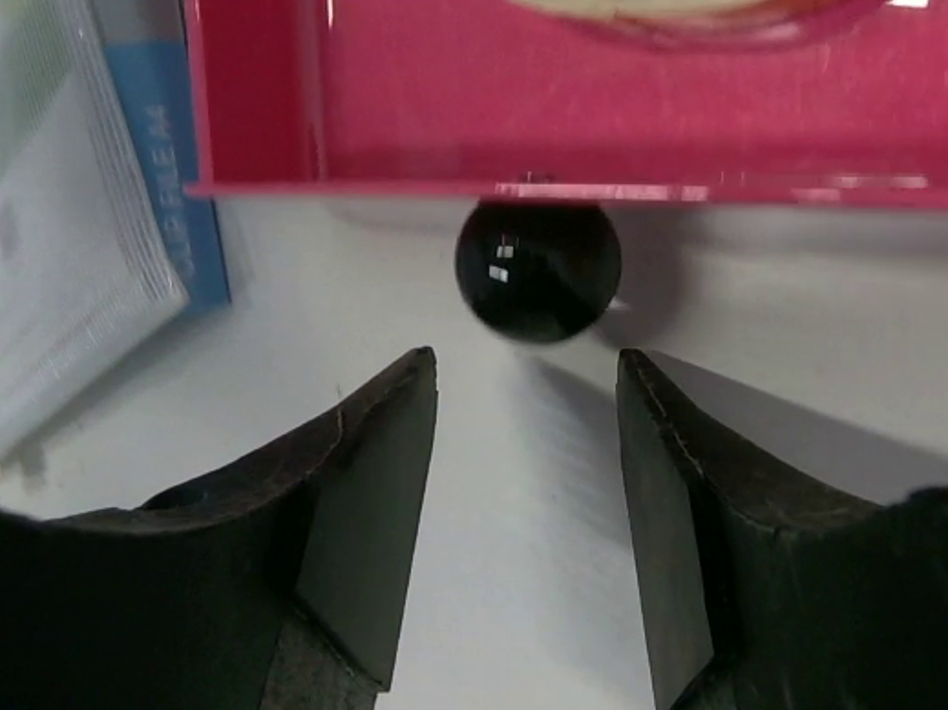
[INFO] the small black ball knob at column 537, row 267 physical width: 3 centimetres
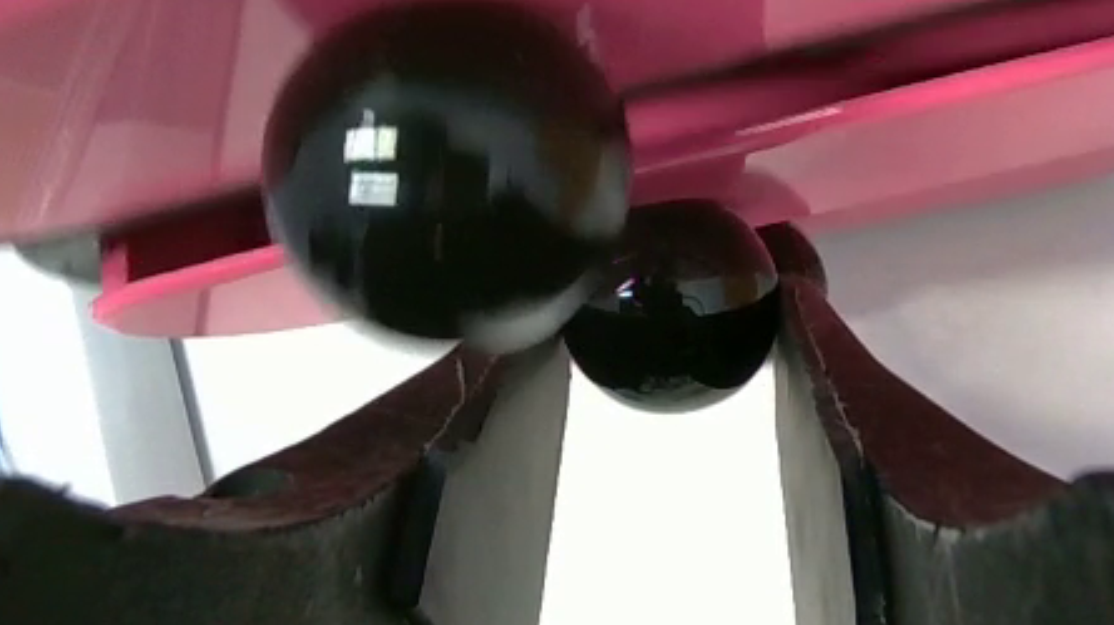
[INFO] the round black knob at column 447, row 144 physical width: 3 centimetres
